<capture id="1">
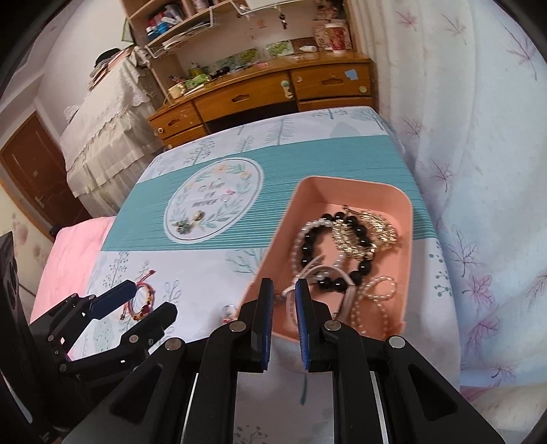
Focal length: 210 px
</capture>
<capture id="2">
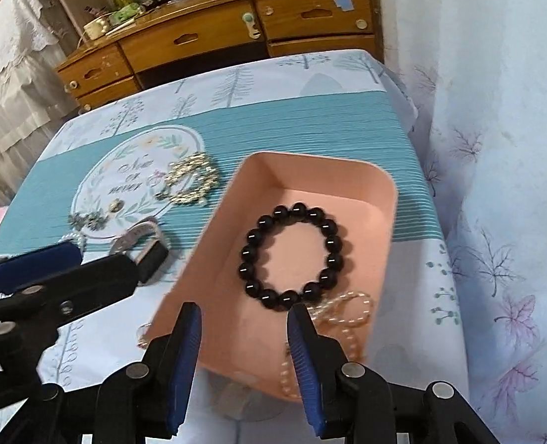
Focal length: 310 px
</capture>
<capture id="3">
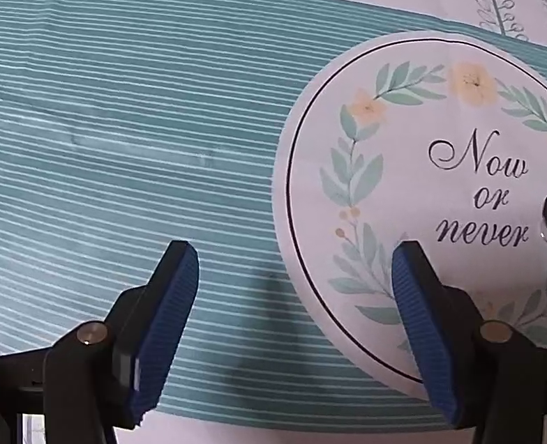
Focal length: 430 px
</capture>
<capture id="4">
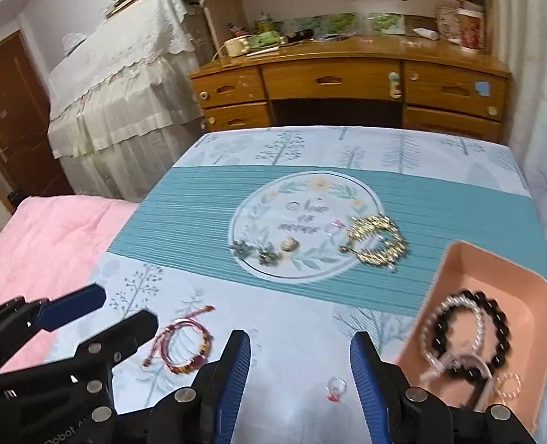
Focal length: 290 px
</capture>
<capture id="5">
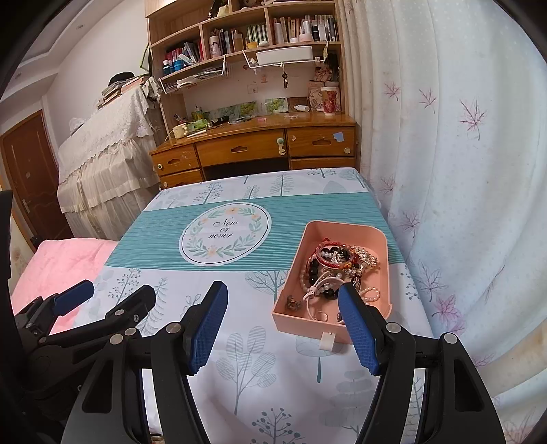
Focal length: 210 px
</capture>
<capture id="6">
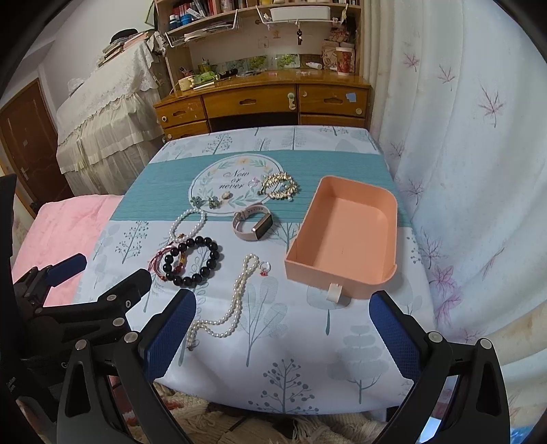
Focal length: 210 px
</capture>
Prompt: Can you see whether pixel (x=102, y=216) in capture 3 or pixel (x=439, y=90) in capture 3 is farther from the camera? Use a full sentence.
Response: Of pixel (x=102, y=216) in capture 3 and pixel (x=439, y=90) in capture 3, the one farther from the camera is pixel (x=439, y=90) in capture 3.

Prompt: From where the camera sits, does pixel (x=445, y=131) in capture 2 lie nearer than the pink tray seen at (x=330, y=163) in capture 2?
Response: No

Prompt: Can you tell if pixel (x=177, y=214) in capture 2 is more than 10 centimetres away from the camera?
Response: Yes

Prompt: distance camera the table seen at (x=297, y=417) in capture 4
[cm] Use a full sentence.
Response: In camera coordinates, the table seen at (x=297, y=417) in capture 4 has a depth of 20.5 centimetres.

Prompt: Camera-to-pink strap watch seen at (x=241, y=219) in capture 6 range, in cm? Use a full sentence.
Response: The distance between the lens and the pink strap watch seen at (x=241, y=219) in capture 6 is 35.0 centimetres.

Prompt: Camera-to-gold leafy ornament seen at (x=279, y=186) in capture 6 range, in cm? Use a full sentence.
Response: From where the picture was taken, the gold leafy ornament seen at (x=279, y=186) in capture 6 is about 39.7 centimetres away.

